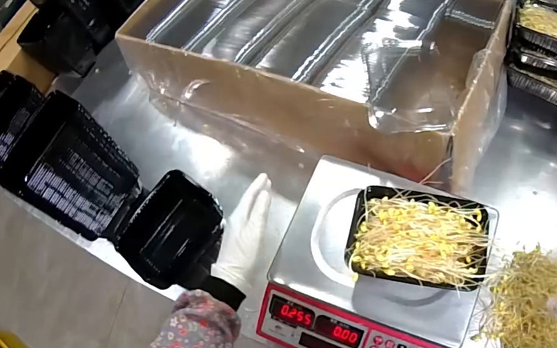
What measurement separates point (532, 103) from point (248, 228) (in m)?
0.70

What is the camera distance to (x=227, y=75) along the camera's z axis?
0.65 meters

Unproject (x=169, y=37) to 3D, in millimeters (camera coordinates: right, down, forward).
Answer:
(-233, -291, 755)

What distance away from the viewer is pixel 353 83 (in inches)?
22.87

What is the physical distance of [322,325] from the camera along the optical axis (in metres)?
0.54

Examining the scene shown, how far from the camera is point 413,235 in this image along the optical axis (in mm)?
448

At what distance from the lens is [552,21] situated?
22.00 inches

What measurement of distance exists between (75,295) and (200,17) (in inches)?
57.82

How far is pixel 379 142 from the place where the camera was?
0.57 meters

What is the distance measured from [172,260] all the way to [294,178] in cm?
28.1

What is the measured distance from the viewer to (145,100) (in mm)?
949

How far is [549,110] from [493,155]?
207mm

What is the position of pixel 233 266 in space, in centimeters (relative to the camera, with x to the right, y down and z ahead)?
(-5.2, 10.4, 42.6)

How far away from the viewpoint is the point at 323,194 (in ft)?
1.89

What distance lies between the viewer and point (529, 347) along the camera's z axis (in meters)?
0.48

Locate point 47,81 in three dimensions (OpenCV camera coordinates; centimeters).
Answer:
(-77.0, -33.0, 108.8)
